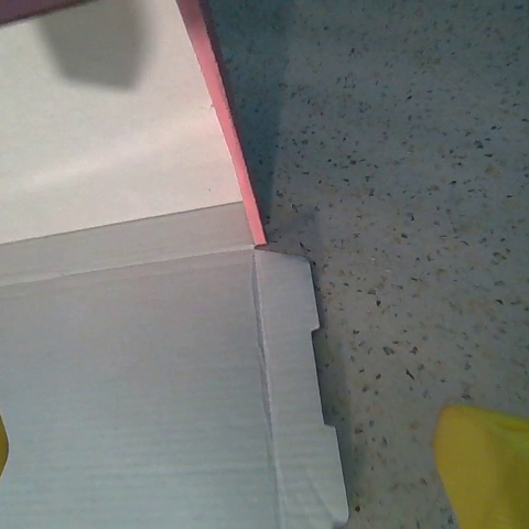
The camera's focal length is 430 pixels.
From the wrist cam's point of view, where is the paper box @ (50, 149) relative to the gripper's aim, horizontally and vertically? The offset is 2.9 inches left and 1.4 inches up.
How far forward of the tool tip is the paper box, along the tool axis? 4.9 inches.
